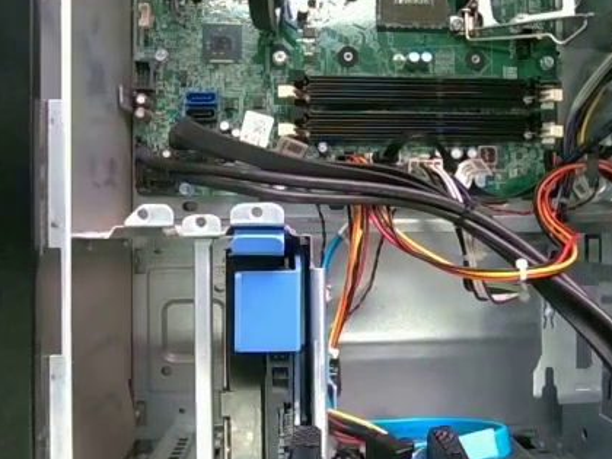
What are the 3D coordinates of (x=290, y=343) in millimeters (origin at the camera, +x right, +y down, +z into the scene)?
(-5, 37, 188)

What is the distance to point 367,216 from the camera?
274 mm

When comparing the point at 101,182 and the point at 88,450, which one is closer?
the point at 88,450

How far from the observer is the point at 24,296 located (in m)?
0.170

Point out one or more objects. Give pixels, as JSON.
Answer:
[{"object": "blue cable", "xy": [477, 443]}]

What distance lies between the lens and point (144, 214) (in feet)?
0.618

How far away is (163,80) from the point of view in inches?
12.92

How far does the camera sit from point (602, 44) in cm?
33.5

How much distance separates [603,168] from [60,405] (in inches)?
10.54

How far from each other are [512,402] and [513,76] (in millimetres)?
198

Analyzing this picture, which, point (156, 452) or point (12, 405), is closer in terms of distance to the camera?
point (12, 405)

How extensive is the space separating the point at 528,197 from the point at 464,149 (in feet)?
0.169

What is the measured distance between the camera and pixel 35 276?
17.2 centimetres

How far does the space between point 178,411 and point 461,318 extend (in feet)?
0.579

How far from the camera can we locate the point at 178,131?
27.0cm

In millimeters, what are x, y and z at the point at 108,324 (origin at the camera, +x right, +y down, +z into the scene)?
(-99, 47, 296)

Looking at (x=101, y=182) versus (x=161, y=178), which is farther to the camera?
(x=161, y=178)

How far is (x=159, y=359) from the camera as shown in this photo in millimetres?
341
